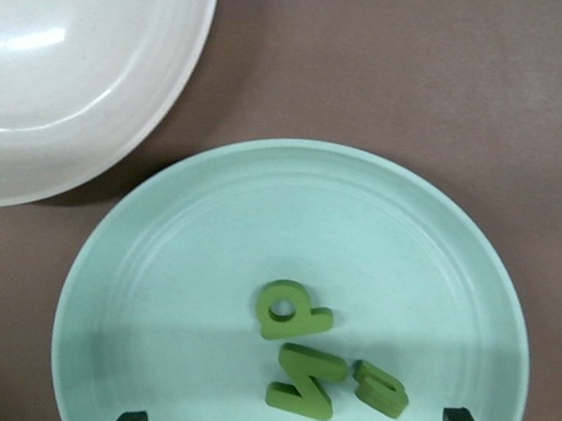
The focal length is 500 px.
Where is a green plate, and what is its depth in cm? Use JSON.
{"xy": [157, 336], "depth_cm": 22.6}
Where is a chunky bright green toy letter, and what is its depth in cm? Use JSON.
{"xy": [306, 399], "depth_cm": 22.5}
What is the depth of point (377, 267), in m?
0.22
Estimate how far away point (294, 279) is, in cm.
22.3
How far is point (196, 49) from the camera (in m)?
0.18
